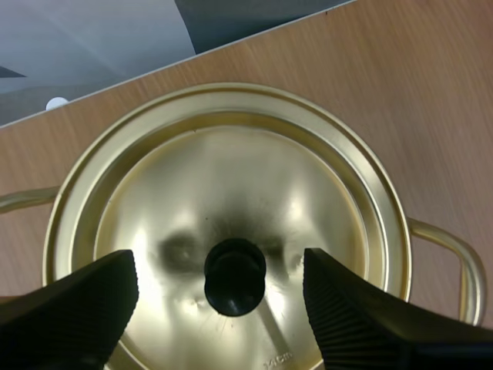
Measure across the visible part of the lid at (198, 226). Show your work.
Physical size ≈ 17.2 cm
Opposite edges: (49, 226), (406, 226)
Size in pixels = 406 - 49 = 357 px
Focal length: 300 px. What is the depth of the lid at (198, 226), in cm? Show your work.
Depth = focal length · physical size / size in pixels = 300 · 17.2 / 357 = 14.5 cm
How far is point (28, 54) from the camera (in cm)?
19.8
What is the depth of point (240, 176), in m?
0.152
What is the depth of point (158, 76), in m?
0.215
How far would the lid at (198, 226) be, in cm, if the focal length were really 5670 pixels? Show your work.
Depth = focal length · physical size / size in pixels = 5670 · 17.2 / 357 = 273.2 cm
